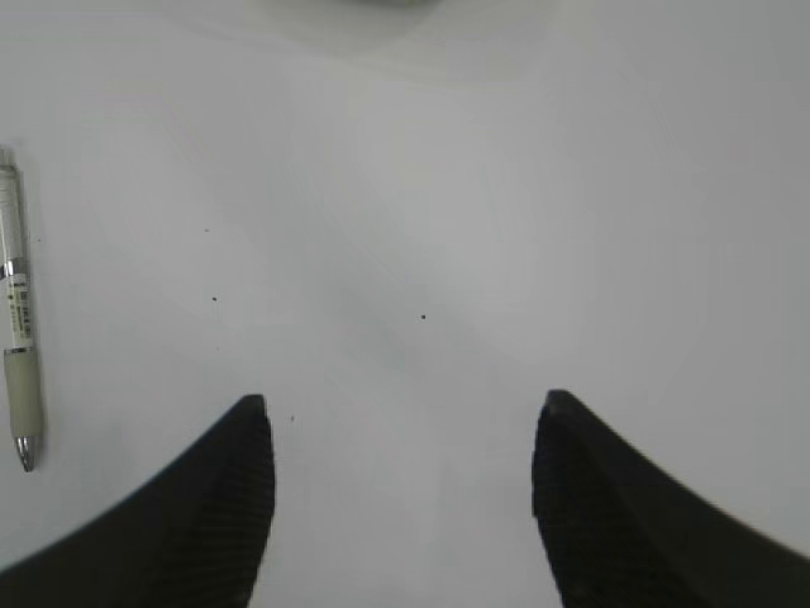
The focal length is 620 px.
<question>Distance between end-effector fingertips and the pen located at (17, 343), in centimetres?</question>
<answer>23.8</answer>
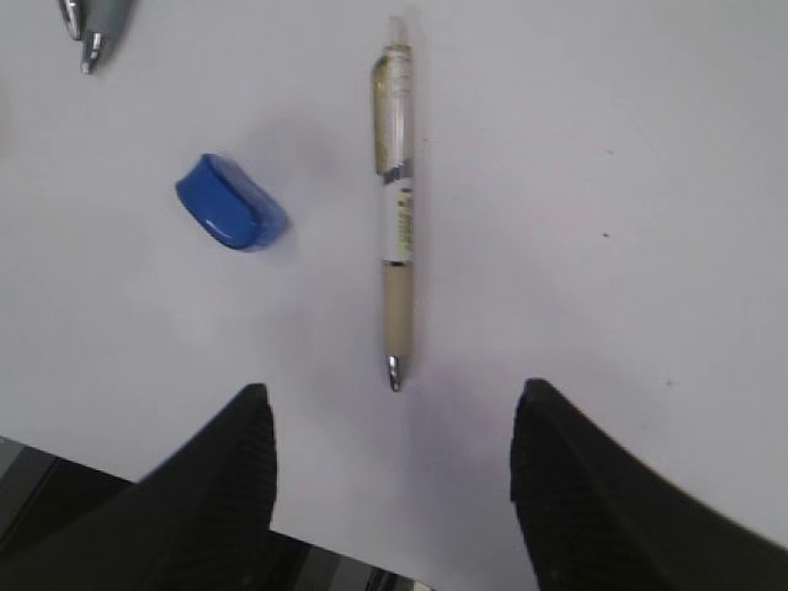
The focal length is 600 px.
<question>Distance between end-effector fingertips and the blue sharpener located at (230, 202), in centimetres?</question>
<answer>12.1</answer>
